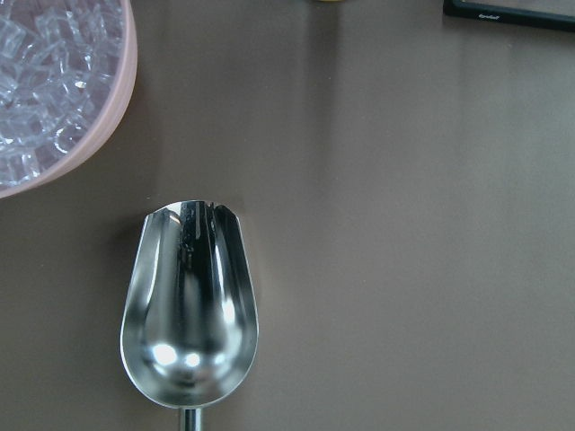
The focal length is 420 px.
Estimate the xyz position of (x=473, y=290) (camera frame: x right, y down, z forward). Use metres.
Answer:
(0.153, 0.063, 0.343)

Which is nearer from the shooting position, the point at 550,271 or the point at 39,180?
the point at 39,180

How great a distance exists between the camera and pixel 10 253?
326 mm

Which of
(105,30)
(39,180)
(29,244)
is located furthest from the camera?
(29,244)

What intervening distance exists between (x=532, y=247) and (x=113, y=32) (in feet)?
1.163

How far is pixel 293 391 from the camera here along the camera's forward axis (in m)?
0.338

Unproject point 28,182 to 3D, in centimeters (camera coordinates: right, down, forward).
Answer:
(-14.5, -1.8, 23.1)

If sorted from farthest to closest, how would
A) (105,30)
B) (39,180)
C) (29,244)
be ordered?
(29,244) → (105,30) → (39,180)

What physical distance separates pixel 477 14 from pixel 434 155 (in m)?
0.117

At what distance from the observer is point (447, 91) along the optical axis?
338 mm

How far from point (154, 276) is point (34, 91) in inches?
5.83

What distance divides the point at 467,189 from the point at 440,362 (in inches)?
5.67

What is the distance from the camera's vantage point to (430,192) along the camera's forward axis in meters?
0.340

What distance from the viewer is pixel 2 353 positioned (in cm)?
32.7

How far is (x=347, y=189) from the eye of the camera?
33.6 cm

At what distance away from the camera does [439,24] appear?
33.6cm

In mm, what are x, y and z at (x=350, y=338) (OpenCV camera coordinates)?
(51, 102, 339)

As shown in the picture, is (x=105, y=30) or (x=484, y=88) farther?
(x=484, y=88)

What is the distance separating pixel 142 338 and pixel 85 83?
18.1cm

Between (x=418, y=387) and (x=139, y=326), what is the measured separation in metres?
0.228

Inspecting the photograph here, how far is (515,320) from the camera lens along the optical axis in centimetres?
34.5

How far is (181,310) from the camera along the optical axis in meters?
0.309
